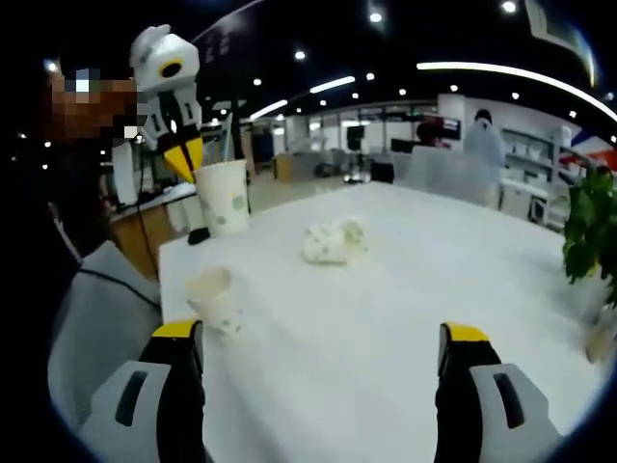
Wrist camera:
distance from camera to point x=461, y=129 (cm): 212
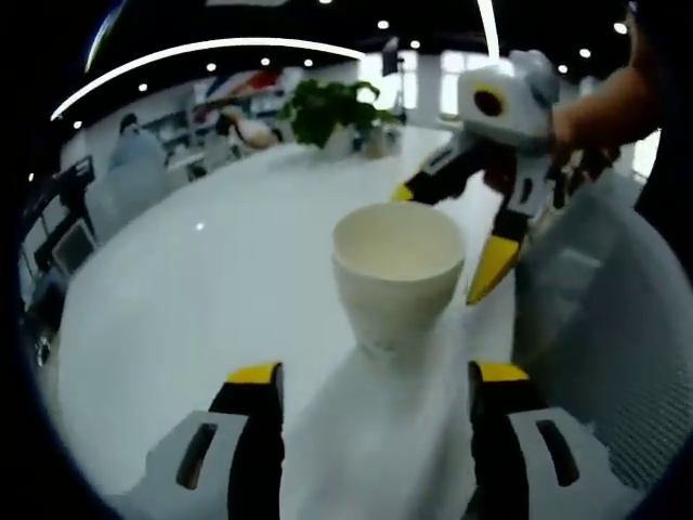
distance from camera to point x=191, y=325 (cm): 20
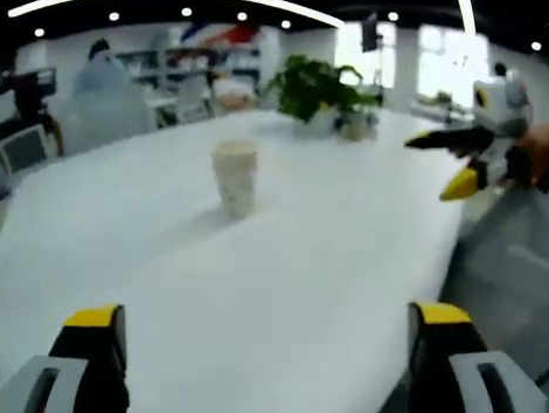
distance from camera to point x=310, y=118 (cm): 85
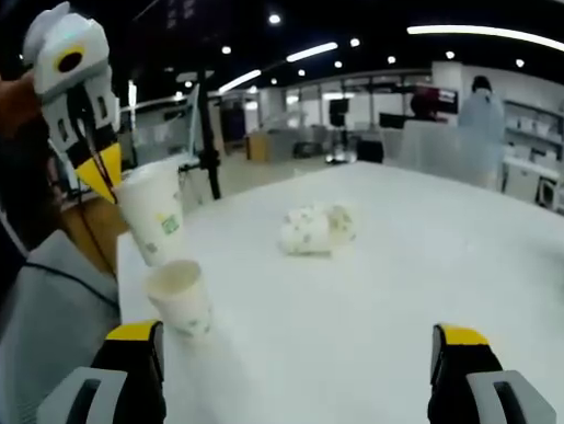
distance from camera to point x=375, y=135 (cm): 437
